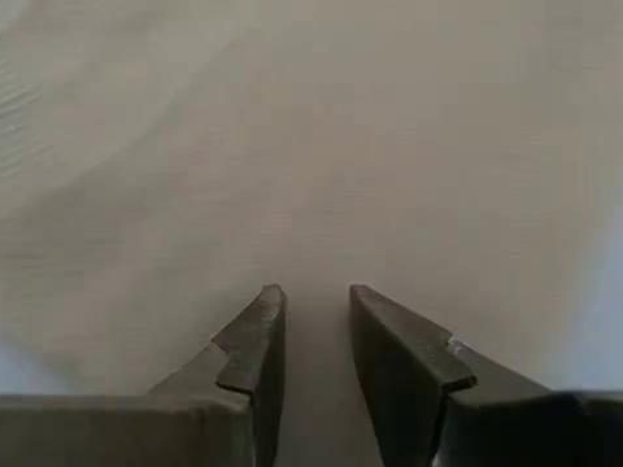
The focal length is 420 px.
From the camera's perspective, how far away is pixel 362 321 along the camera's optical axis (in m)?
0.093

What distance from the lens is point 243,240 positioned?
0.120 meters

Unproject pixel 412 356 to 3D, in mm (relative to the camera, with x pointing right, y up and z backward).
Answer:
(16, -20, -69)

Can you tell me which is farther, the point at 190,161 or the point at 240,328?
the point at 190,161

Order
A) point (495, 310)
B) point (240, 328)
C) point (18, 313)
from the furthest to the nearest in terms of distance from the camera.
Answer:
point (495, 310)
point (18, 313)
point (240, 328)

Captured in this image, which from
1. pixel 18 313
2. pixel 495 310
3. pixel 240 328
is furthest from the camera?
pixel 495 310

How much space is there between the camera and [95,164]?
4.76 inches

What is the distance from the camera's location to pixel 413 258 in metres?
0.128

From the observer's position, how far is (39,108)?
12.3 centimetres

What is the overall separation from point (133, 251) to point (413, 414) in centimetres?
8.6

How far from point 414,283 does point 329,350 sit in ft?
0.108

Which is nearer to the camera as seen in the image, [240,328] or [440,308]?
[240,328]

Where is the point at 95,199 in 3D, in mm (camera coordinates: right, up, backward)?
(-64, 10, -118)

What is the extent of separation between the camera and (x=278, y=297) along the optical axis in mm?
95

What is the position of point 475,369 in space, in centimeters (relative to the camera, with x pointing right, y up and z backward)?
(2.5, -2.1, -6.6)

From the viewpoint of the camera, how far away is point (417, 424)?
0.067 meters

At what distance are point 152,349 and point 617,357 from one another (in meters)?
0.134

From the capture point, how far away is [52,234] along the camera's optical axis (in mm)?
114

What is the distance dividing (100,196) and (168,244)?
25 millimetres

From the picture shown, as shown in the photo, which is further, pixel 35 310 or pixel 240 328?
pixel 35 310

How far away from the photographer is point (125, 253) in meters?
0.116

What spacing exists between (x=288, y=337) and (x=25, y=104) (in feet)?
0.353

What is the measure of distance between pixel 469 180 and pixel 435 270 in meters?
0.034
